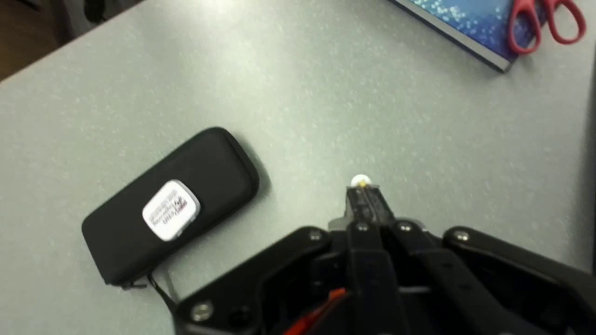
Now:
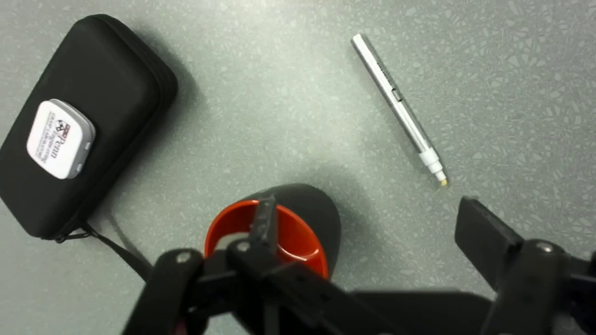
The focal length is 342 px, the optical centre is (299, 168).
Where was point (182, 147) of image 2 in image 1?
[248, 227]
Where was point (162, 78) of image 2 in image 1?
[255, 180]
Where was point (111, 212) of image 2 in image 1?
[167, 270]
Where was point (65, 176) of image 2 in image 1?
[168, 238]
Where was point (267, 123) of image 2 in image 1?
[320, 222]
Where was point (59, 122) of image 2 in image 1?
[179, 198]
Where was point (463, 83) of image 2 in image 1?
[457, 221]
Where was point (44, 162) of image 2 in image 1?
[154, 225]
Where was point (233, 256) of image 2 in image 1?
on the gripper
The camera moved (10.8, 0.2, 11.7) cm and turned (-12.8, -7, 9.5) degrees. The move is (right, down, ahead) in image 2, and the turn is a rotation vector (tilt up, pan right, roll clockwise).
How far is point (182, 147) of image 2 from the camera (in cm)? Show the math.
Match in image 1: (248, 227)
Lens distortion: small
With the camera's turn undone = (248, 227) rotated by (12.8, 7, -9.5) degrees = (294, 154)
Disparity in x = 294 − 182 = 112 px
Pixels from centre = 294 − 299 = -5 px
Depth = (focal length × move right − pixels from centre × move ahead) / disparity = (342 × 10.8 − (-5) × 11.7) / 112 = (3693.6 − (-58.5)) / 112 = 3752.1 / 112 = 33.5 cm
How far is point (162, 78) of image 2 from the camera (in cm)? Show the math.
Match in image 1: (255, 180)
Lens distortion: small
With the camera's turn undone = (255, 180) rotated by (12.8, 7, -9.5) degrees = (293, 107)
Disparity in x = 293 − 162 = 131 px
Pixels from centre = 293 − 299 = -6 px
Depth = (focal length × move right − pixels from centre × move ahead) / disparity = (342 × 10.8 − (-6) × 11.7) / 131 = (3693.6 − (-70.2)) / 131 = 3763.8 / 131 = 28.7 cm
